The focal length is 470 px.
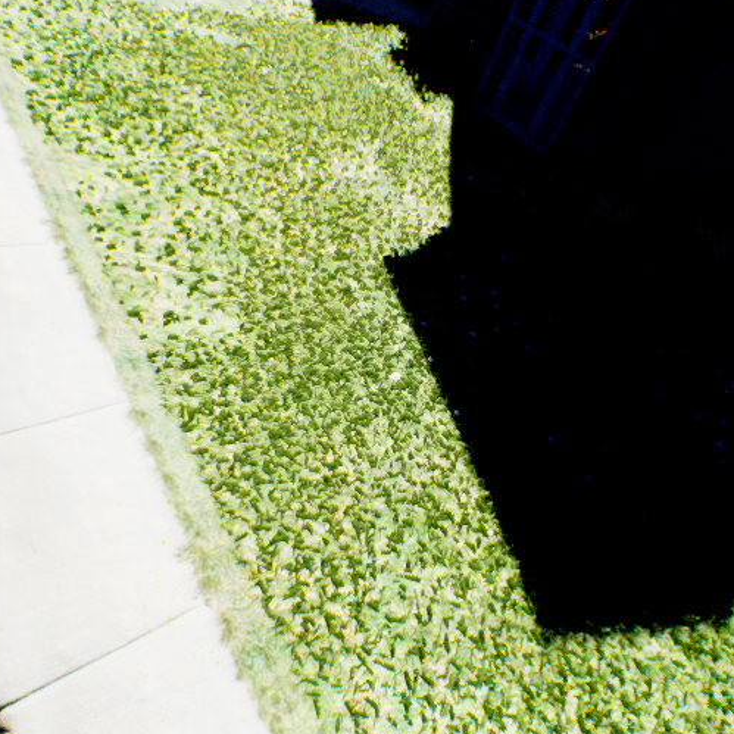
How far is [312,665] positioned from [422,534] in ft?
4.26

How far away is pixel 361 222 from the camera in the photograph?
7.11 m

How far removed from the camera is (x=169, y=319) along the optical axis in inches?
193

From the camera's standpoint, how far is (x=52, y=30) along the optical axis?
8.73m

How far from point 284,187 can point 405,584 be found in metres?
5.96

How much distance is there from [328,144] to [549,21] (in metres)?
8.43

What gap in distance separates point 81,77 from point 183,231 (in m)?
4.20

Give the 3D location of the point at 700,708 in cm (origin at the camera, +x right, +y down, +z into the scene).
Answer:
(271, 276, 363)

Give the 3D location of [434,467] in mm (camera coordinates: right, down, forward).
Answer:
(672, 957, 4507)

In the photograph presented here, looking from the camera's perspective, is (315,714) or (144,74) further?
(144,74)

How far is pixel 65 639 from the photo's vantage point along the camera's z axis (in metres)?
2.96

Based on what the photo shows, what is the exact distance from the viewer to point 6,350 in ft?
13.6

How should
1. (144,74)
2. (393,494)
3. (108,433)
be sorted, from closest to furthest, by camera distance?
1. (108,433)
2. (393,494)
3. (144,74)

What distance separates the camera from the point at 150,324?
4884 millimetres

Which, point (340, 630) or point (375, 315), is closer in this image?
point (340, 630)

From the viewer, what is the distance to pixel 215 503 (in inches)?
150

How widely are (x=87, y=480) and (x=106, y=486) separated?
0.14 m

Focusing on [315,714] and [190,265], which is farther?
[190,265]

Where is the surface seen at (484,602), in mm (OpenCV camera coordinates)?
(982, 1923, 3824)

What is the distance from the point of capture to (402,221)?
24.3 ft

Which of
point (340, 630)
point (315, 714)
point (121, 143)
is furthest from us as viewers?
point (121, 143)

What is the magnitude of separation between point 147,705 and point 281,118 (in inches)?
340

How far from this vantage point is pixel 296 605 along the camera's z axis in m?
3.49
